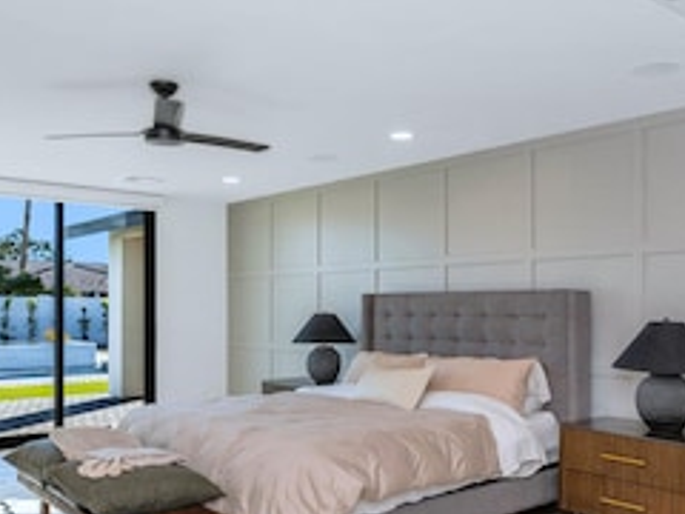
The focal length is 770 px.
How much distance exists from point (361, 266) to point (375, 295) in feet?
1.42

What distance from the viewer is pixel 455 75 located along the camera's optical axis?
155 inches

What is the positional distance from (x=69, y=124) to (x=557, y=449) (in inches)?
141

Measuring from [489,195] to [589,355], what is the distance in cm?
140

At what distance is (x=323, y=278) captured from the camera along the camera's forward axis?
23.0 feet

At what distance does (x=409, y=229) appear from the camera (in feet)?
20.2

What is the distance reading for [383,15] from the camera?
323 centimetres

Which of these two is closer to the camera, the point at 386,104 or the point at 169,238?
the point at 386,104

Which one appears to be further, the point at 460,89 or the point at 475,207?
the point at 475,207

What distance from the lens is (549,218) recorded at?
510 centimetres

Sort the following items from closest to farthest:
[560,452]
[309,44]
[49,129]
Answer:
[309,44], [560,452], [49,129]

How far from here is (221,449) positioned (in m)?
3.70

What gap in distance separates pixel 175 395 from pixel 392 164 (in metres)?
3.43

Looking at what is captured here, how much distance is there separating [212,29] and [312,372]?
3.57 metres

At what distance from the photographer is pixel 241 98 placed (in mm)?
4361

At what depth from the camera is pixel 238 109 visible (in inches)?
181

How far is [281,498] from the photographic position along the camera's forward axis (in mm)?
3227

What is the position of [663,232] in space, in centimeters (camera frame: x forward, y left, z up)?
(444, -187, 12)

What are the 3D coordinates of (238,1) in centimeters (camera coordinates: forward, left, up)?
(312, 38, 94)

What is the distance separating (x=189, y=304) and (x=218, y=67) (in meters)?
4.49

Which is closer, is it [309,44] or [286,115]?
[309,44]

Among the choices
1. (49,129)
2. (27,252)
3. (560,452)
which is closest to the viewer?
(560,452)

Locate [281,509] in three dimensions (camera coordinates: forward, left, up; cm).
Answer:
(320, 26, -109)
